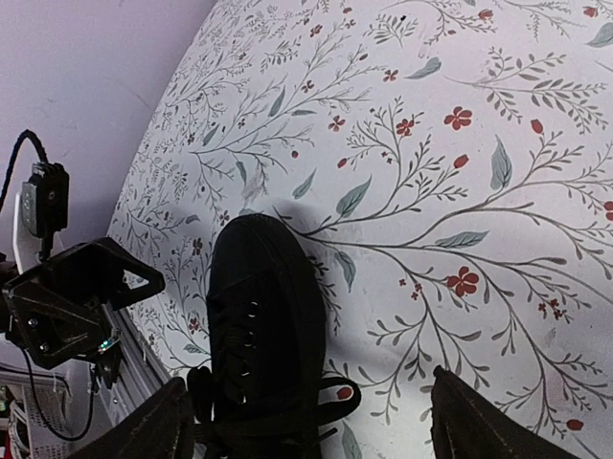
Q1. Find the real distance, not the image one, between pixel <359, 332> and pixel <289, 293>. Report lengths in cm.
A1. 4.8 cm

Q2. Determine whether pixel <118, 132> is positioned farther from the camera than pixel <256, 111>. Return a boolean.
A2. true

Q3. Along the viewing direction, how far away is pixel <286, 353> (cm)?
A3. 16.2 cm

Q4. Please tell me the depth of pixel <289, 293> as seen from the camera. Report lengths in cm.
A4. 16.6 cm

